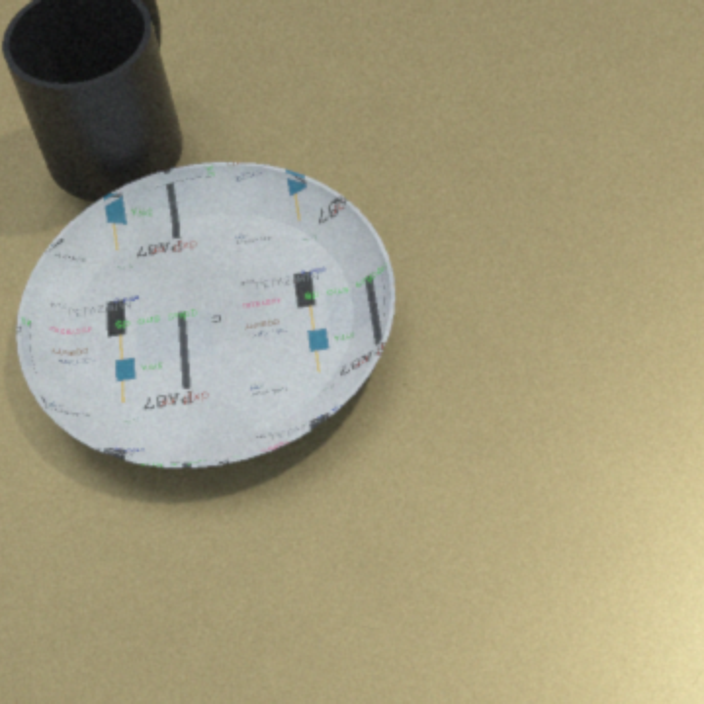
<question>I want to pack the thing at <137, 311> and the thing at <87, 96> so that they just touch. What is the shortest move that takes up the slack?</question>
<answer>0.9 cm</answer>
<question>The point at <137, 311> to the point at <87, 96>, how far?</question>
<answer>11.2 cm</answer>
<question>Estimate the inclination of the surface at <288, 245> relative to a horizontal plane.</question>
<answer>0°</answer>
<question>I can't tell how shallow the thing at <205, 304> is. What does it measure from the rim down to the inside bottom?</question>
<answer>1.6 cm</answer>
